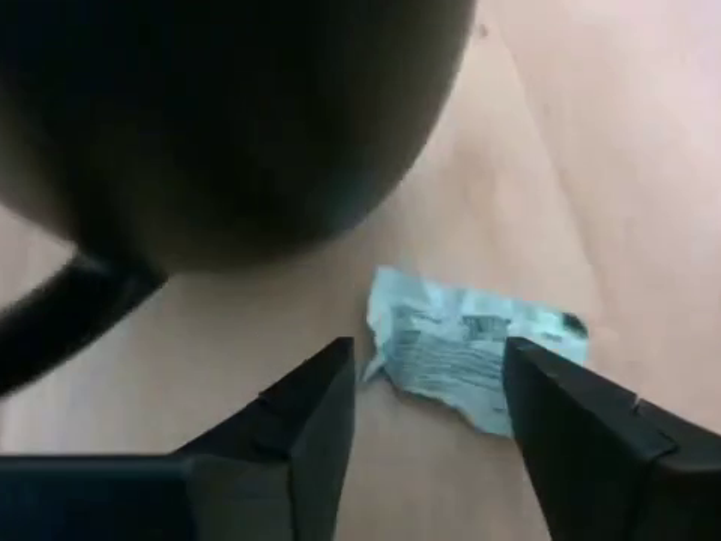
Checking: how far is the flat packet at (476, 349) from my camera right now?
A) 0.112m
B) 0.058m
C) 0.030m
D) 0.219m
A
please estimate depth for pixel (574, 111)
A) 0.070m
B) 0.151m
B
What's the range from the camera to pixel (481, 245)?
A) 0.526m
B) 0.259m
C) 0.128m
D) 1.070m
C
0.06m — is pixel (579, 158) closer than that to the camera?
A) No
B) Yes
A
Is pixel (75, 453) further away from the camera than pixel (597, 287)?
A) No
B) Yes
A
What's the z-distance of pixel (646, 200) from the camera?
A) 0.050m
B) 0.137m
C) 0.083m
B
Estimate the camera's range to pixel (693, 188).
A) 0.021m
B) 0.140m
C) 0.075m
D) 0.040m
B
